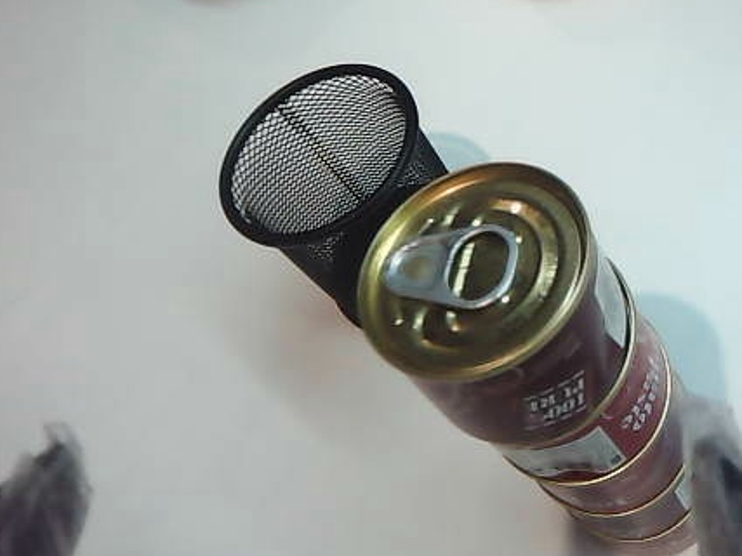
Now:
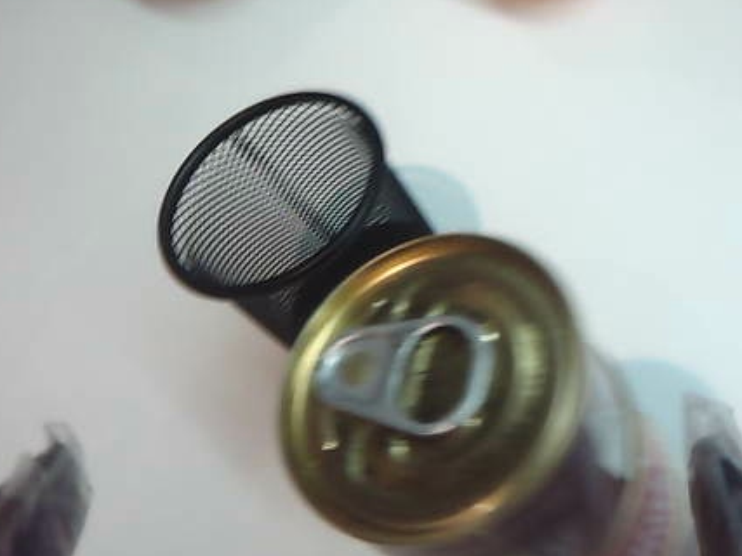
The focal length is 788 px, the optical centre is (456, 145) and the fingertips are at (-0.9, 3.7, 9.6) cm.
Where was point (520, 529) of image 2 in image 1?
[545, 367]
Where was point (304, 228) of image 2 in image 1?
[343, 189]
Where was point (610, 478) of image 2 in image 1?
[614, 344]
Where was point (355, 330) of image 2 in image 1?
[413, 240]
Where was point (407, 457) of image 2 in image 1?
[457, 325]
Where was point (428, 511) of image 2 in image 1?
[474, 359]
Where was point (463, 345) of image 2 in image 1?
[499, 245]
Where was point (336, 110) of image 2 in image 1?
[372, 80]
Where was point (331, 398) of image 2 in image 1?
[397, 289]
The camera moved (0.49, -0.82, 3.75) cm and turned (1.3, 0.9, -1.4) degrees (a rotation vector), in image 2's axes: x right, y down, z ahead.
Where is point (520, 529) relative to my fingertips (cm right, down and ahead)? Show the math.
Match in image 1: (545, 367)
Lens distortion: small
Corrected for the turn = (545, 367) rotated by (-1.3, -0.9, 1.4) degrees = (527, 388)
Shift in y = 388 − 529 = -141 px
Pixels from centre = 388 − 145 = 243 px
Depth = (focal length × move down − pixels from centre × move ahead) ÷ shift = (788 × (-0.82) − 243 × 3.75) ÷ (-141) = (-646.16 − 911.25) ÷ (-141) = -1557.41 ÷ (-141) = 11.0 cm
Right of the camera = (x − centre x) × depth ÷ focal length = (520 − 456) × 11.0 ÷ 788 = 0.9 cm
Down from the camera = (y − centre y) × depth ÷ focal length = (529 − 145) × 11.0 ÷ 788 = 5.4 cm
Offset = (right, down, depth) − fingertips = (0.9, 5.4, 11.0) − (-0.9, 3.7, 9.6) = (1.8, 1.7, 1.4) cm
Between the fingers? no
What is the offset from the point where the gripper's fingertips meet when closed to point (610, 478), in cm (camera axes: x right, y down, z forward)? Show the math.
Match in image 1: (614, 344)
Lens distortion: small
Corrected for the turn = (614, 344) rotated by (-1.3, -0.9, 1.4) degrees = (597, 366)
Shift in y = 366 − 478 = -112 px
Pixels from centre = 366 − 145 = 221 px
Depth = (focal length × move down − pixels from centre × move ahead) ÷ shift = (788 × (-0.82) − 221 × 3.75) ÷ (-112) = (-646.16 − 828.75) ÷ (-112) = -1474.91 ÷ (-112) = 13.2 cm
Right of the camera = (x − centre x) × depth ÷ focal length = (610 − 456) × 13.2 ÷ 788 = 2.6 cm
Down from the camera = (y − centre y) × depth ÷ focal length = (478 − 145) × 13.2 ÷ 788 = 5.6 cm
Offset = (right, down, depth) − fingertips = (2.6, 5.6, 13.2) − (-0.9, 3.7, 9.6) = (3.5, 1.9, 3.6) cm
Between the fingers? no
